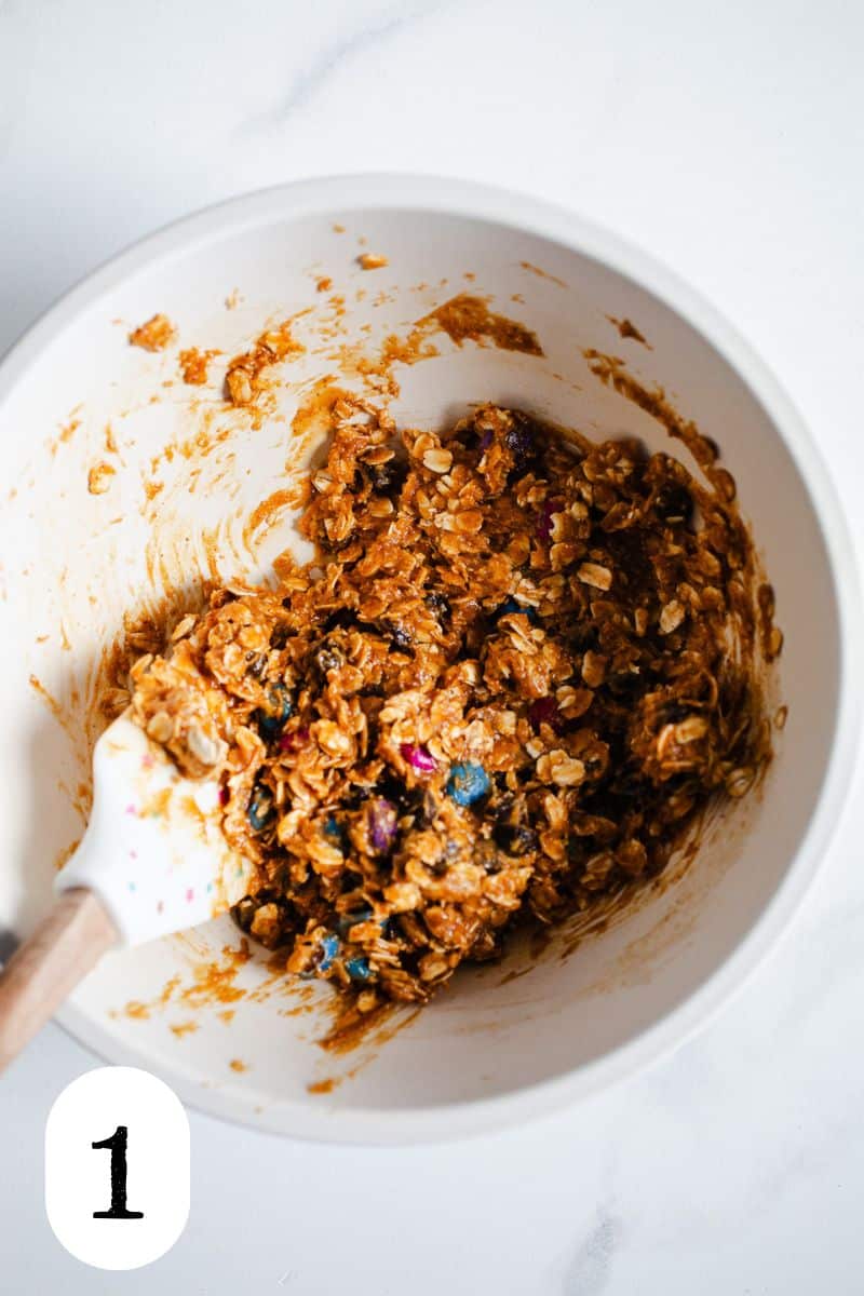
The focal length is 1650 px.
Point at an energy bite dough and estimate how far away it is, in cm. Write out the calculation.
Location: (469, 689)
Edge pixels: (235, 907), (733, 503)
Span in the image = √((733 - 235)² + (907 - 503)²) = 641 px
Physical span ≈ 17.3 cm
Depth = focal length · physical span / span in the image = 1650 · 17.3 / 641 = 44.5 cm
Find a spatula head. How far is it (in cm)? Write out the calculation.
Location: (153, 841)
Edge pixels: (111, 725), (184, 927)
Span in the image = √((184 - 111)² + (927 - 725)²) = 215 px
Physical span ≈ 5.4 cm
Depth = focal length · physical span / span in the image = 1650 · 5.4 / 215 = 41.4 cm
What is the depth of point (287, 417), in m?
0.464
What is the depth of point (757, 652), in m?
0.425
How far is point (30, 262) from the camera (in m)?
0.477
